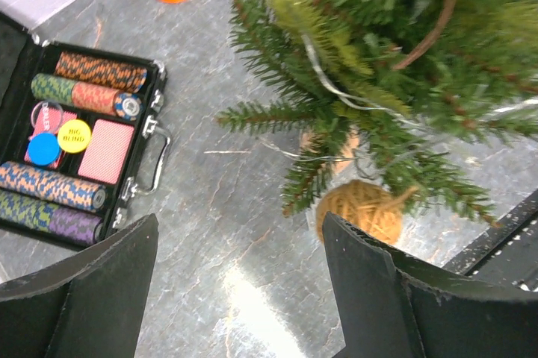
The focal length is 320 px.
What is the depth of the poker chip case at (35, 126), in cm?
48.7
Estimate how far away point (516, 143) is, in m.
0.46
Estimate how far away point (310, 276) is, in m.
0.45
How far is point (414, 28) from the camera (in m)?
0.16
